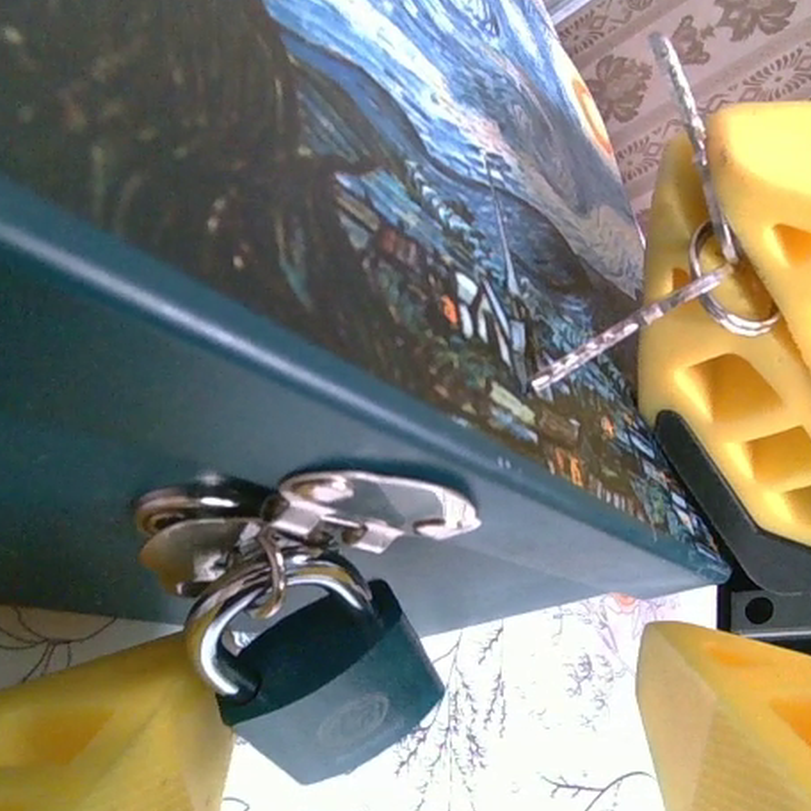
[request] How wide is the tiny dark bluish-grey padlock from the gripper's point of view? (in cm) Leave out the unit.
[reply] 2.1
